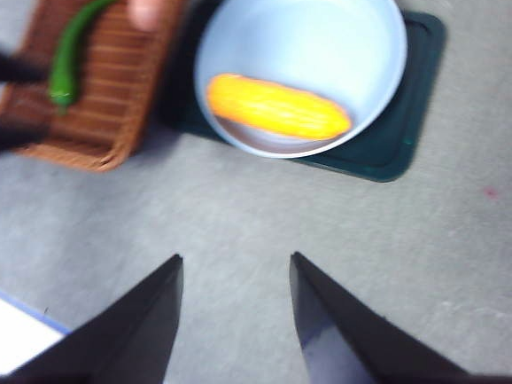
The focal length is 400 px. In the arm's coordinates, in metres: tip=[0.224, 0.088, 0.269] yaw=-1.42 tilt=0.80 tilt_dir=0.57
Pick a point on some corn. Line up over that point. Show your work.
Corn: at (279, 105)
Going straight down, the gripper lands at: (347, 298)
Gap right in the image ≈ -0.038 m
Gap up in the image ≈ 0.162 m
Image right, in the arm's axes = (cos(yaw), sin(yaw)) = (cos(-1.42), sin(-1.42)) = (0.150, -0.989)
Image up, in the arm's axes = (-sin(yaw), cos(yaw)) = (0.989, 0.150)
Move = gap right · image right + gap up · image up = -0.038 · (0.150, -0.989) + 0.162 · (0.989, 0.150) = (0.155, 0.062) m
Target = tip + move = (0.224, 0.088) + (0.155, 0.062) = (0.379, 0.150) m
Length of the move = √(0.155² + 0.062²) = 0.167 m
Lined up before the move (within 0.02 m)? 0.167 ≥ 0.02, so no
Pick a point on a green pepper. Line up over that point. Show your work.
Green pepper: at (70, 51)
Going straight down, the gripper lands at: (347, 298)
Gap right in the image ≈ -0.285 m
Gap up in the image ≈ 0.275 m
Image right, in the arm's axes = (cos(yaw), sin(yaw)) = (cos(-1.42), sin(-1.42)) = (0.150, -0.989)
Image up, in the arm's axes = (-sin(yaw), cos(yaw)) = (0.989, 0.150)
Move = gap right · image right + gap up · image up = -0.285 · (0.150, -0.989) + 0.275 · (0.989, 0.150) = (0.229, 0.323) m
Target = tip + move = (0.224, 0.088) + (0.229, 0.323) = (0.453, 0.411) m
Length of the move = √(0.229² + 0.323²) = 0.396 m
Lined up before the move (within 0.02 m)? 0.396 ≥ 0.02, so no
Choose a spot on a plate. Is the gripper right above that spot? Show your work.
Plate: at (317, 3)
Going straight down, the gripper lands at: (347, 298)
Gap right in the image ≈ -0.003 m
Gap up in the image ≈ 0.283 m
Image right, in the arm's axes = (cos(yaw), sin(yaw)) = (cos(-1.42), sin(-1.42)) = (0.150, -0.989)
Image up, in the arm's axes = (-sin(yaw), cos(yaw)) = (0.989, 0.150)
Move = gap right · image right + gap up · image up = -0.003 · (0.150, -0.989) + 0.283 · (0.989, 0.150) = (0.279, 0.045) m
Target = tip + move = (0.224, 0.088) + (0.279, 0.045) = (0.503, 0.133) m
Length of the move = √(0.279² + 0.045²) = 0.283 m
Lined up (within 0.02 m)? 0.283 ≥ 0.02, so no
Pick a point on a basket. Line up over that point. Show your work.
Basket: at (114, 91)
Going straight down, the gripper lands at: (347, 298)
Gap right in the image ≈ -0.239 m
Gap up in the image ≈ 0.229 m
Image right, in the arm's axes = (cos(yaw), sin(yaw)) = (cos(-1.42), sin(-1.42)) = (0.150, -0.989)
Image up, in the arm's axes = (-sin(yaw), cos(yaw)) = (0.989, 0.150)
Move = gap right · image right + gap up · image up = -0.239 · (0.150, -0.989) + 0.229 · (0.989, 0.150) = (0.191, 0.271) m
Target = tip + move = (0.224, 0.088) + (0.191, 0.271) = (0.415, 0.359) m
Length of the move = √(0.191² + 0.271²) = 0.332 m
Lined up before the move (within 0.02 m)? 0.332 ≥ 0.02, so no
